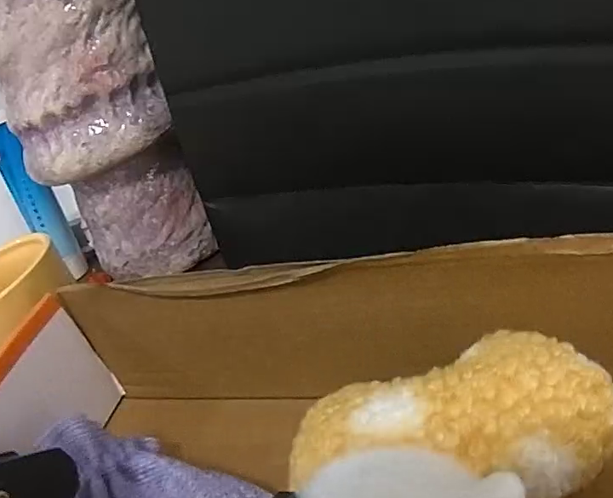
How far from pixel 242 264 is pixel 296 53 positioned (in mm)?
132

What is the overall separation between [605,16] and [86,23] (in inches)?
10.86

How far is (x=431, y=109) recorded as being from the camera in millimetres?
263

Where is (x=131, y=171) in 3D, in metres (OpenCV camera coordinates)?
(-0.113, -0.052, 0.397)

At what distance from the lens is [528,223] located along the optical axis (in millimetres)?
268

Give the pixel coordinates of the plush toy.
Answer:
(453, 467)

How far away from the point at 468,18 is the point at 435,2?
1.5cm

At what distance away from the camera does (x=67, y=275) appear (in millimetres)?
362

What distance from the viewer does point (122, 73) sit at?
0.359 m

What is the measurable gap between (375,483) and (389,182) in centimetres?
19.7

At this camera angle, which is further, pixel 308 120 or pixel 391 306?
pixel 308 120

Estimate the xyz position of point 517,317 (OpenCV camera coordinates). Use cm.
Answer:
(7.6, 2.4, 21.8)

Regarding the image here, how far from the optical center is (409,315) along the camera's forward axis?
234 millimetres

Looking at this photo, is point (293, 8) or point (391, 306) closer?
point (391, 306)

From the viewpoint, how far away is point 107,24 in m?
0.348

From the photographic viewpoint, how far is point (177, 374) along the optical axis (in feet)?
0.971

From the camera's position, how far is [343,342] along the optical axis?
0.825ft

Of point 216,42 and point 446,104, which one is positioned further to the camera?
point 216,42
